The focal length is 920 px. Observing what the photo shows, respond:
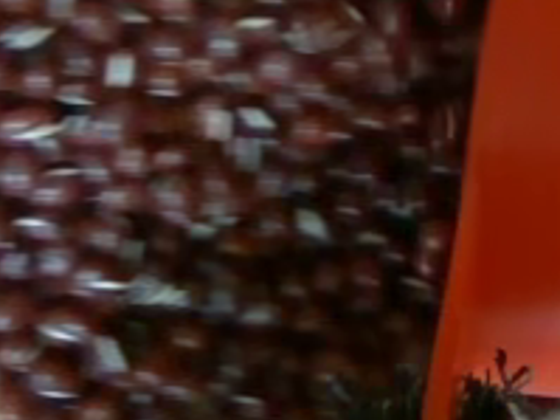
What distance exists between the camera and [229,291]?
0.491 feet

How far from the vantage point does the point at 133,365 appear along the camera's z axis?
0.494 feet

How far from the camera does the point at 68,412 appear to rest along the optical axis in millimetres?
150

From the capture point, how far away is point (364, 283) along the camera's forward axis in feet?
0.485

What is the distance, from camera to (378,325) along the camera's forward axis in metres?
0.150

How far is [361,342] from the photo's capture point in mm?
151

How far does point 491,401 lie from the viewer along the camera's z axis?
8.6cm

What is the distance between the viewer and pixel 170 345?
15.1 cm
